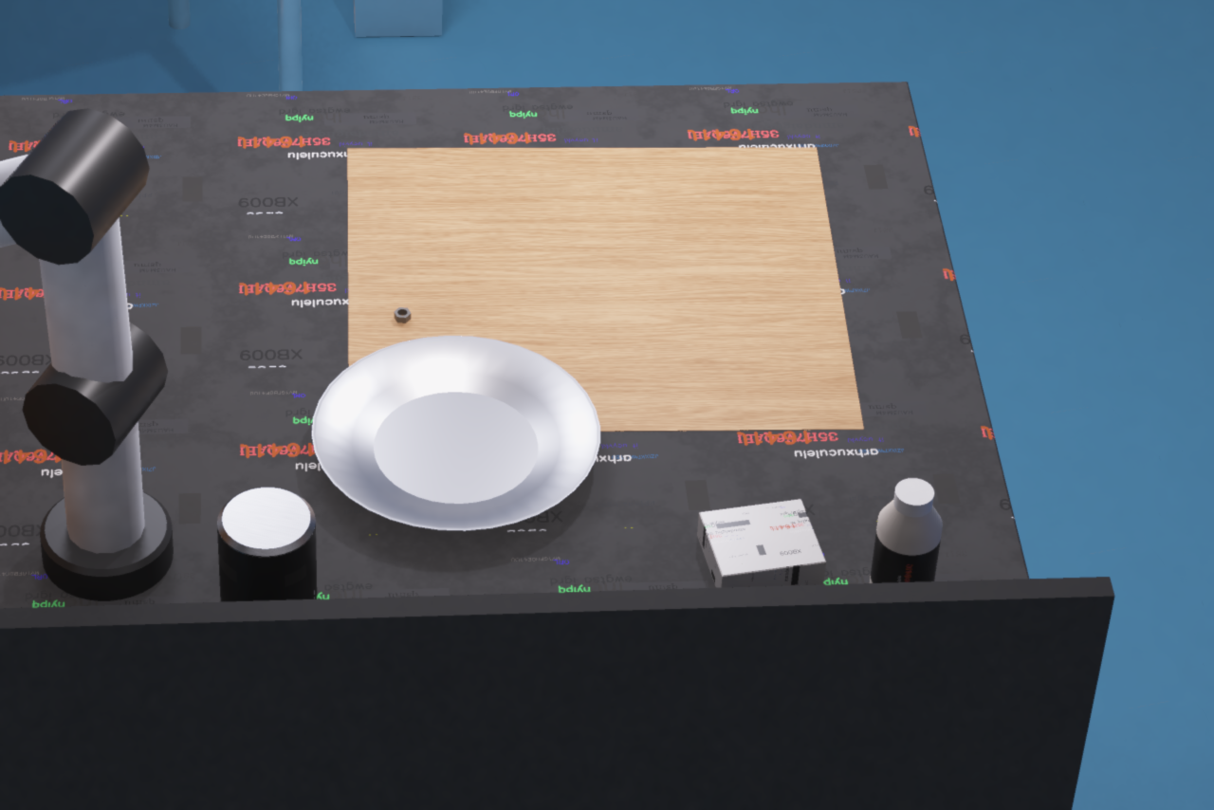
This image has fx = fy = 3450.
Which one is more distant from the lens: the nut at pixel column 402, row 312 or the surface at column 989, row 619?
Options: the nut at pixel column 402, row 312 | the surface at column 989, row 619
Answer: the nut at pixel column 402, row 312
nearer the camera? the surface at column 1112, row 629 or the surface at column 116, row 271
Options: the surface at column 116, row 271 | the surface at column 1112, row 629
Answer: the surface at column 116, row 271
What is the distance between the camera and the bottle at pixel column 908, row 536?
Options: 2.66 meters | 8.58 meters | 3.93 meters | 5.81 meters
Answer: 2.66 meters
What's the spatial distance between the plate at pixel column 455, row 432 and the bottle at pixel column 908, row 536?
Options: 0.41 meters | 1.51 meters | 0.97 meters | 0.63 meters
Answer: 0.41 meters
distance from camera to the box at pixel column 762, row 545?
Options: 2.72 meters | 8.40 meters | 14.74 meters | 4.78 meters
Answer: 2.72 meters
